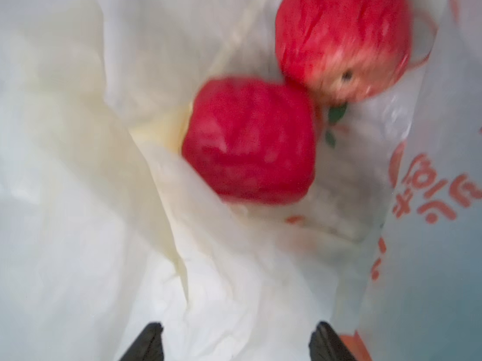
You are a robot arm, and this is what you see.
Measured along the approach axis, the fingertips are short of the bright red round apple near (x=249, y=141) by 2.6 inches.
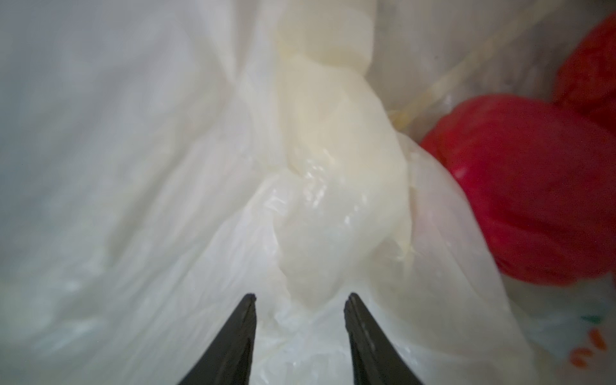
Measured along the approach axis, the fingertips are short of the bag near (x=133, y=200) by 3.7 inches.
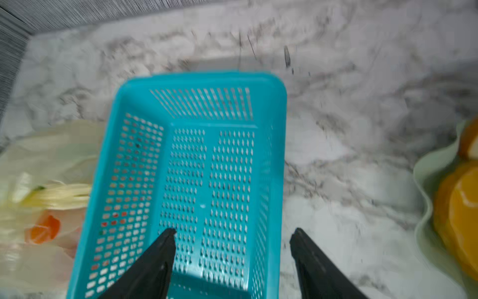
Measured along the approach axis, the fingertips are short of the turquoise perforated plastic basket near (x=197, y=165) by 8.3 inches.
